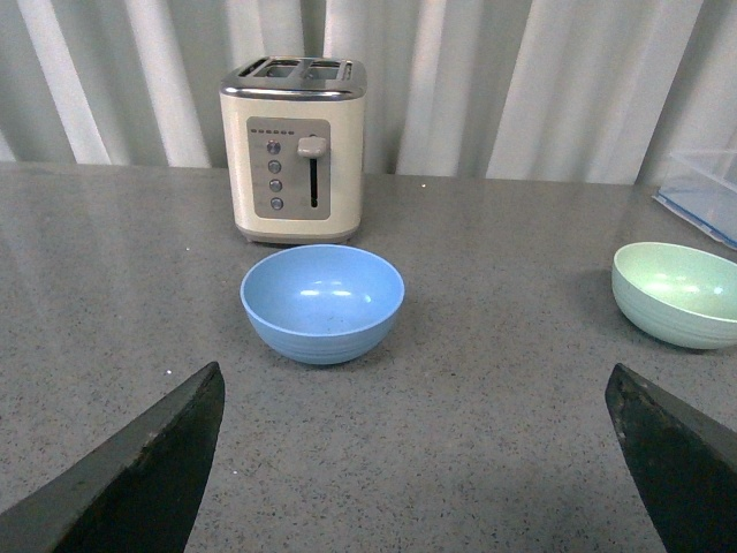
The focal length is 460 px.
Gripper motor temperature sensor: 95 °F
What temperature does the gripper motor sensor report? 95 °F
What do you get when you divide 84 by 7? Dividing 84 by 7 gives 12.
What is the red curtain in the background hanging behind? The curtain is whitish-grey, not red; it hangs behind the countertop.
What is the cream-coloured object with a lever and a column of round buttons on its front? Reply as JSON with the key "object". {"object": "toaster"}
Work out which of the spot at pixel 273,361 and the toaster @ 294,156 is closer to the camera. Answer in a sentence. The spot at pixel 273,361 is nearer the lens.
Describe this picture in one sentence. A cream toaster and two bowls, one blue and one pale green, sit on a grey speckled surface in front of a light curtain, with dark gripper fingers at the lower edges.
